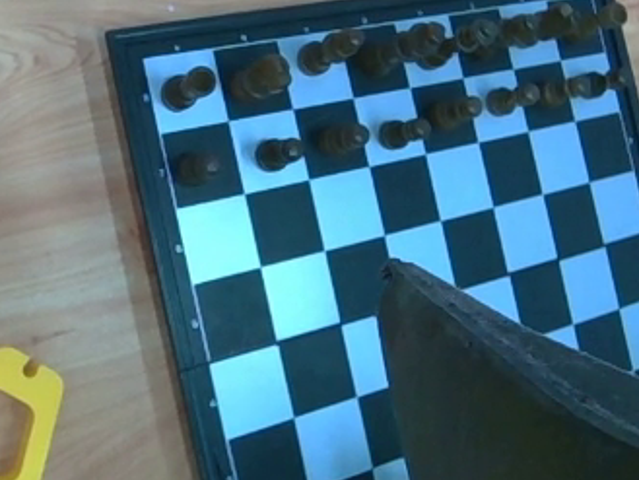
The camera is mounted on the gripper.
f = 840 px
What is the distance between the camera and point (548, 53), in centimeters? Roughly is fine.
About 50 centimeters.
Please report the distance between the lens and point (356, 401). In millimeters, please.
Roughly 426 millimeters.
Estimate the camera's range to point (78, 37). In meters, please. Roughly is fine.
Looks like 0.38 meters.
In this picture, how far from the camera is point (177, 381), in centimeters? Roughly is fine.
Point (177, 381) sits about 38 centimeters away.
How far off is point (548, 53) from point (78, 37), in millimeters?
The distance is about 269 millimeters.
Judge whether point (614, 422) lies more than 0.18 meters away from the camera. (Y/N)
N
